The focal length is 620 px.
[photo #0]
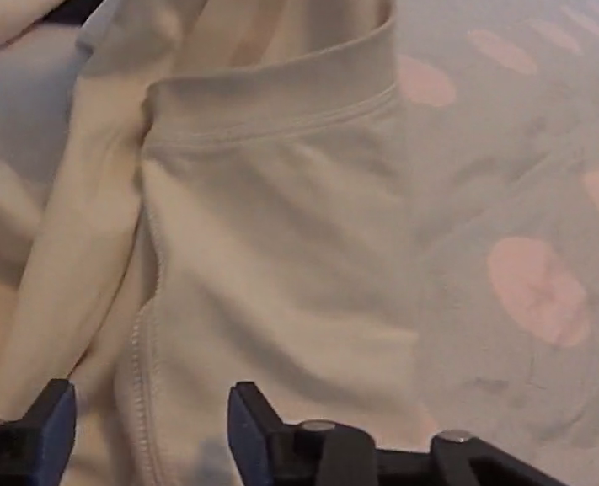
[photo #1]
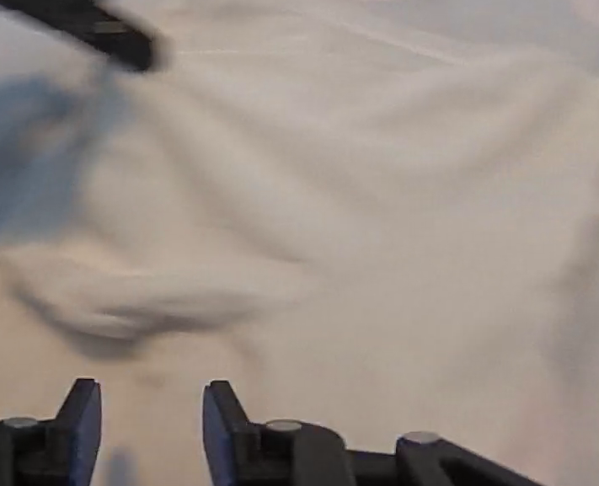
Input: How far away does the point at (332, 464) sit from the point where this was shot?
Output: 8.8 cm
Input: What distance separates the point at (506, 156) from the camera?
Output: 26.6 cm
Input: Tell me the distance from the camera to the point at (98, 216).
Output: 25.2 cm
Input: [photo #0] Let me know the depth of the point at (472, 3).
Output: 59.3 cm
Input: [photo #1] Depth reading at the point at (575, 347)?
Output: 24.0 cm
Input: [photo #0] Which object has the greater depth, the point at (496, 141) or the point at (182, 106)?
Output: The point at (496, 141)
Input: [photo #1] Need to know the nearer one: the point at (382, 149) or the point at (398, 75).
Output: The point at (382, 149)
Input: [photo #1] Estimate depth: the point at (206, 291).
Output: 21.8 cm
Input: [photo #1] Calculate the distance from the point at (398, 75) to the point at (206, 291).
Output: 16.1 cm
